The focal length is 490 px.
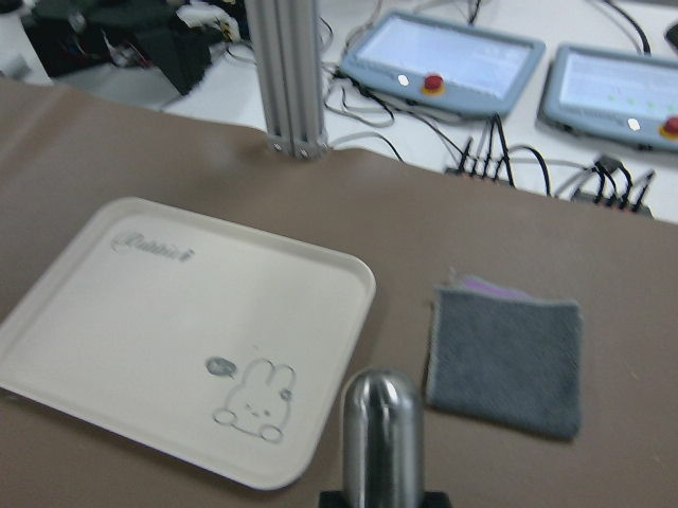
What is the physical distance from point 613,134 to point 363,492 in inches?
29.26

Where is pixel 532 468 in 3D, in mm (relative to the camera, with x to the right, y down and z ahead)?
(145, 163, 369)

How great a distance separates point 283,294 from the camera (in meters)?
0.466

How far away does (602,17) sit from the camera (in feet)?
3.036

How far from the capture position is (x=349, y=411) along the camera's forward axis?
120mm

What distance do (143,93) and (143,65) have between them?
0.088 meters

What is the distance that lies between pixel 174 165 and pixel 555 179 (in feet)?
1.658

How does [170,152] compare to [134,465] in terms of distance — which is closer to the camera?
[134,465]

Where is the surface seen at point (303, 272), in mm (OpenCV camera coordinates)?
(-36, 20, 480)

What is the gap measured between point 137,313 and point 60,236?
0.467 feet

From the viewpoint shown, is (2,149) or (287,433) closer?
(287,433)

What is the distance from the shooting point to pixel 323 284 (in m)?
0.471

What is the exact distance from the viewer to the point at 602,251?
1.595 feet

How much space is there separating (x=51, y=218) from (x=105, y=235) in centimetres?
7.3

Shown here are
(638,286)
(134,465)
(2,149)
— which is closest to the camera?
(134,465)

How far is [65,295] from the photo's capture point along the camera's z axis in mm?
471

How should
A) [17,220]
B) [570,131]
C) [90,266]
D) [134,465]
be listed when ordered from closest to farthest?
[134,465]
[90,266]
[17,220]
[570,131]

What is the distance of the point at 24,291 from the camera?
0.477 meters

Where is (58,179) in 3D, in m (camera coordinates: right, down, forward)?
(-0.327, -0.085, 0.569)

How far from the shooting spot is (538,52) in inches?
32.58

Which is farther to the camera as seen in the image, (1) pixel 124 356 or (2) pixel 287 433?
(1) pixel 124 356

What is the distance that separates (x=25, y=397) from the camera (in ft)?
1.350

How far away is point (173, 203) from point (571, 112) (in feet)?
1.916
